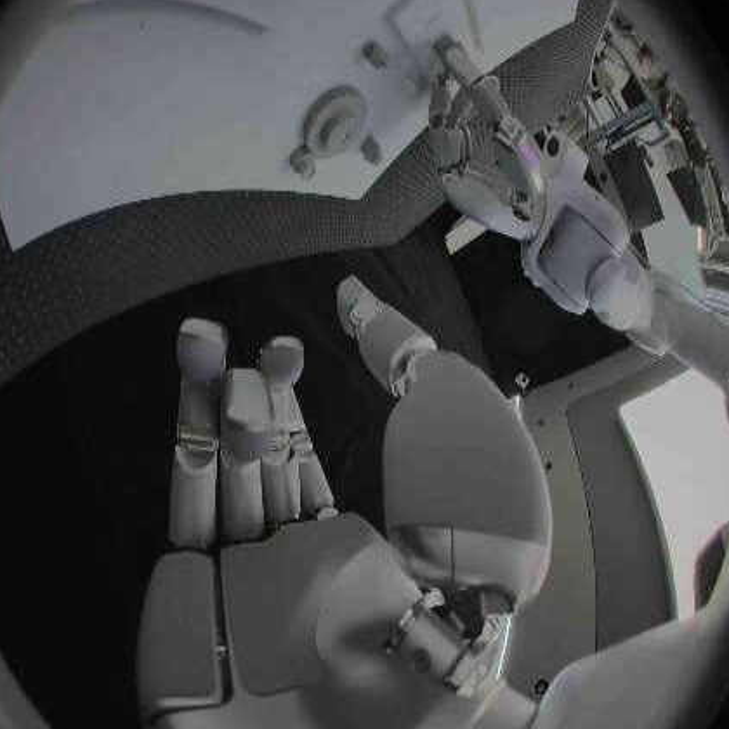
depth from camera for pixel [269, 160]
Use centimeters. The camera is 16.2 cm from pixel [269, 160].
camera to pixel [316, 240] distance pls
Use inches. The depth is 14.8 in.
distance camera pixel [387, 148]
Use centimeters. Looks like 25.1 cm.
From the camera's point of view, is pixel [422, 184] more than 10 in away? yes
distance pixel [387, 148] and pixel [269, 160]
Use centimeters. Just about 16.2 cm.
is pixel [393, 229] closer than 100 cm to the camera yes
